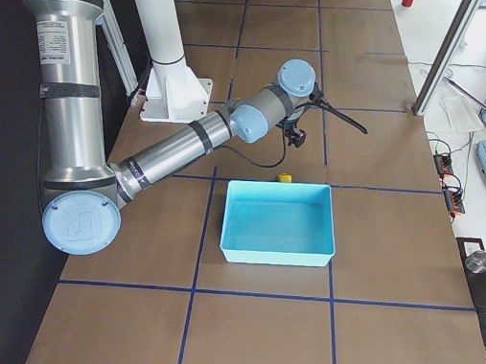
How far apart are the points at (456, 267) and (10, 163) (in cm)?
128.2
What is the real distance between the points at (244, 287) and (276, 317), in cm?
12.3
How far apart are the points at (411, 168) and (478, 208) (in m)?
0.30
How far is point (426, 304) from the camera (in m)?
1.00
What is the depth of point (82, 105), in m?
0.58
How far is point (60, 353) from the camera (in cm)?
92.9
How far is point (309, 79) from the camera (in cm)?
70.8
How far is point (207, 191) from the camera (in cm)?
122.4
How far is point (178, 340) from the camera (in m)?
0.94
